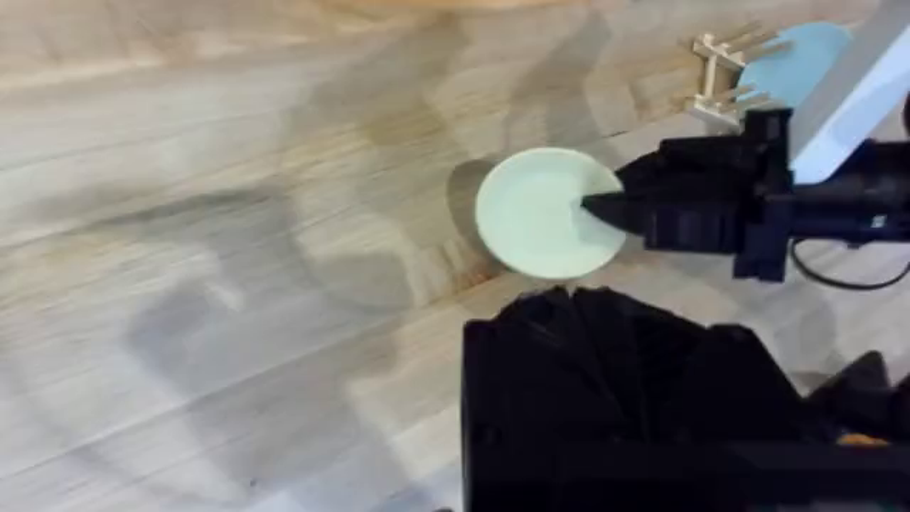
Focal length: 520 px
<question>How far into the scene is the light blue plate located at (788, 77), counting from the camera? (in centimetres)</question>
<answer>about 54.2 cm</answer>
